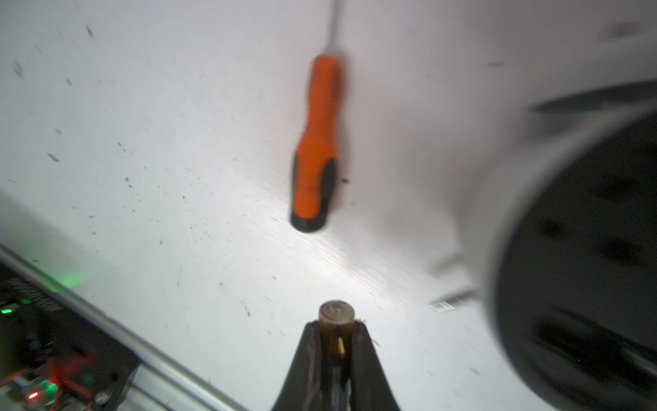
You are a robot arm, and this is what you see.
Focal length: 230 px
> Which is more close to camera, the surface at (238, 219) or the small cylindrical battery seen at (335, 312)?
Checking the surface at (238, 219) against the small cylindrical battery seen at (335, 312), the one with less depth is the small cylindrical battery seen at (335, 312).
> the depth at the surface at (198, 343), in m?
From the lens, the surface at (198, 343) is about 0.187 m away.
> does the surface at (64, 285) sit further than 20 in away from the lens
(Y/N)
N
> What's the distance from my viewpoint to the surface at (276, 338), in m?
From the viewpoint of this photo, the surface at (276, 338) is 0.174 m away.
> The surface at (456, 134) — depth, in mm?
The camera sees the surface at (456, 134) at a depth of 127 mm.
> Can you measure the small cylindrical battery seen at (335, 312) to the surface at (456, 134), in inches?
The small cylindrical battery seen at (335, 312) and the surface at (456, 134) sit about 4.3 in from each other.
